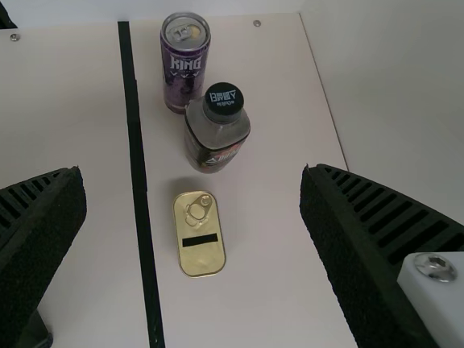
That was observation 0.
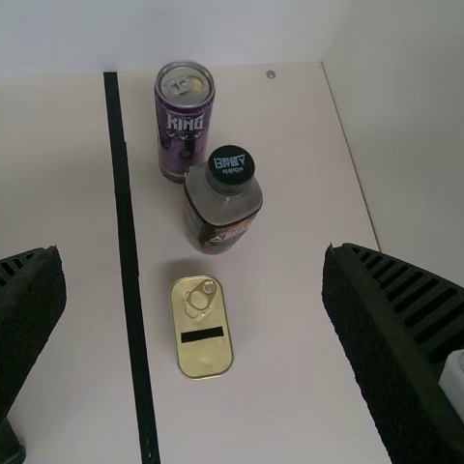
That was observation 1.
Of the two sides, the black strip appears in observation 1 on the left.
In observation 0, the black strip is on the left.
